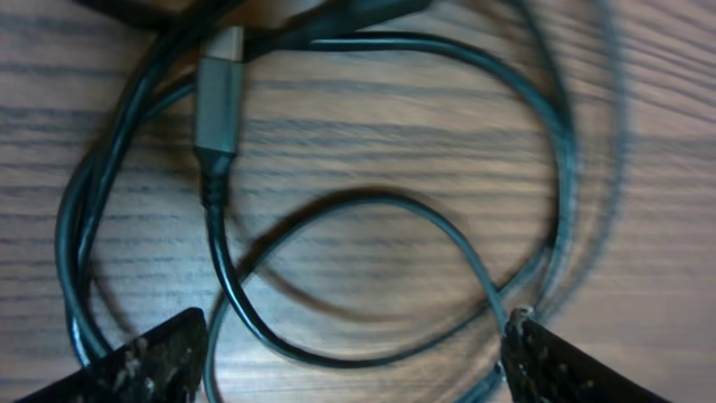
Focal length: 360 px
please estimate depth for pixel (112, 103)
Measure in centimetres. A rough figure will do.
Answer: approximately 9 cm
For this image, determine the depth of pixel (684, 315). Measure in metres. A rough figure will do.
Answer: approximately 0.20 m
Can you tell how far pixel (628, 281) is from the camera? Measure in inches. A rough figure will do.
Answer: approximately 7 in
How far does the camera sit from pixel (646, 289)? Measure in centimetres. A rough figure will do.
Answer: approximately 18 cm
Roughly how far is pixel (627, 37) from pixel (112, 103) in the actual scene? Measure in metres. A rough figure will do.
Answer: approximately 0.15 m
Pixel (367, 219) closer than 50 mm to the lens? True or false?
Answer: false
